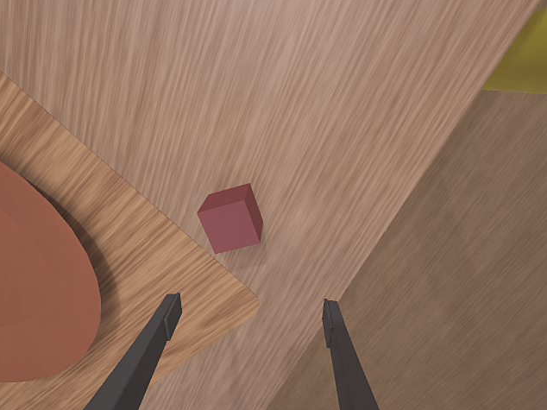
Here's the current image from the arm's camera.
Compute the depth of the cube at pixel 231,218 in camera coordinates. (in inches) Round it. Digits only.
7
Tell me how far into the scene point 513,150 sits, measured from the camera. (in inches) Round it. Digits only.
37
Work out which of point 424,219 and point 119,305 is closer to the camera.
point 119,305
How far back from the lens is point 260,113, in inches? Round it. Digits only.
7
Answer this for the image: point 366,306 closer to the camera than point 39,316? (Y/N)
N.
